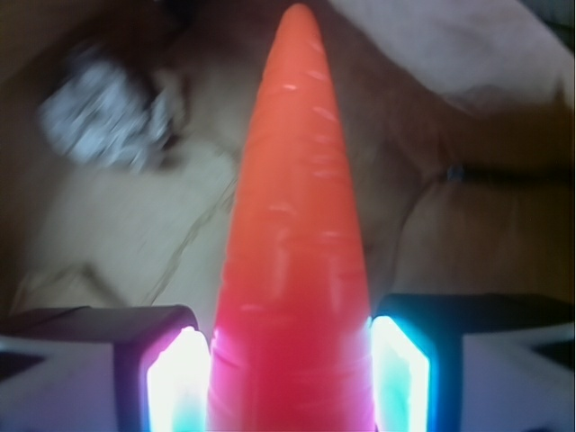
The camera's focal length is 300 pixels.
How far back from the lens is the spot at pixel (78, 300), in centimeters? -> I'd estimate 16 centimeters.
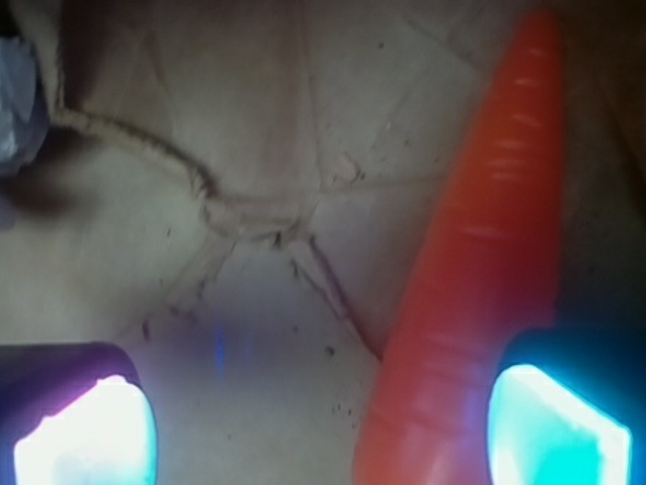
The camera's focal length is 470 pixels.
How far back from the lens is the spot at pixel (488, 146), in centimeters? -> I'd estimate 8 centimeters.
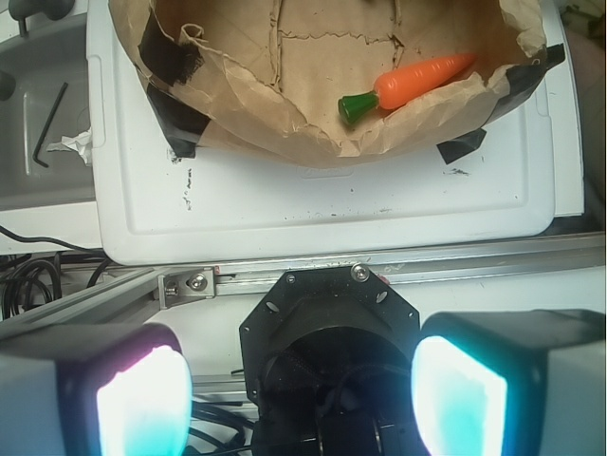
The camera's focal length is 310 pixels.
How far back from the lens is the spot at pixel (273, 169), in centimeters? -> I'd estimate 28 centimeters.
